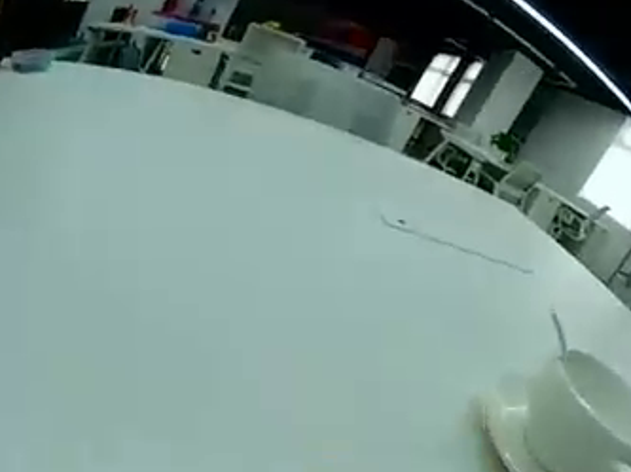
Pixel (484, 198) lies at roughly 1086 millimeters from the camera.
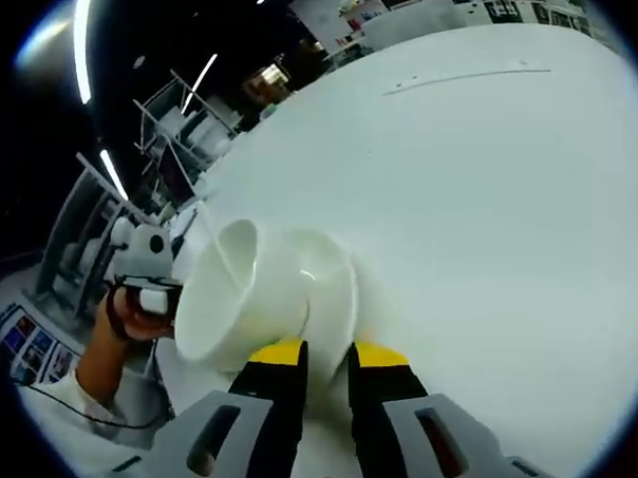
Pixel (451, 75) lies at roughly 227 millimeters from the camera.
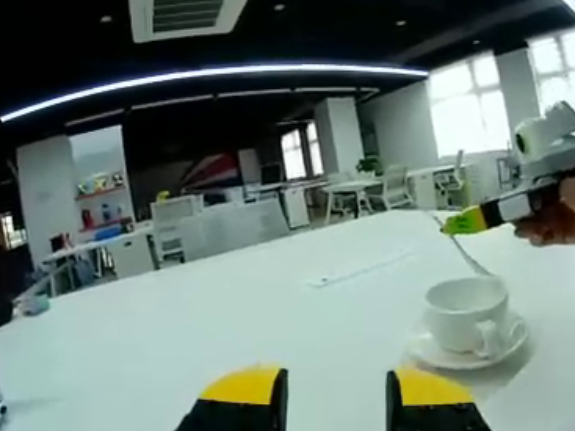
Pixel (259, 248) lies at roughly 1175 millimeters from the camera.
